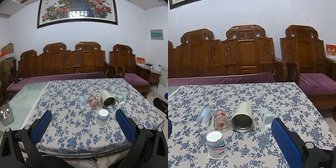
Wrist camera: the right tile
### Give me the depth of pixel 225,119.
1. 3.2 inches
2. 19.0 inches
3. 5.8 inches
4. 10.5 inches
2.

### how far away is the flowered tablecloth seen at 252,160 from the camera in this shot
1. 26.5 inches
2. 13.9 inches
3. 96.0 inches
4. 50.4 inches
2.

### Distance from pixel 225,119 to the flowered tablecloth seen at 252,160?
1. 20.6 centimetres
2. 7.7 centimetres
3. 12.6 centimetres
1.

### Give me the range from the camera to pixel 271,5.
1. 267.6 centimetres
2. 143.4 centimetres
2.

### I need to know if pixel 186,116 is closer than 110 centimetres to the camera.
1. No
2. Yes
2.

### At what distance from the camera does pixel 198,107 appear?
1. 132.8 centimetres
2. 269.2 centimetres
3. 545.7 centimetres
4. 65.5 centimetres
4.

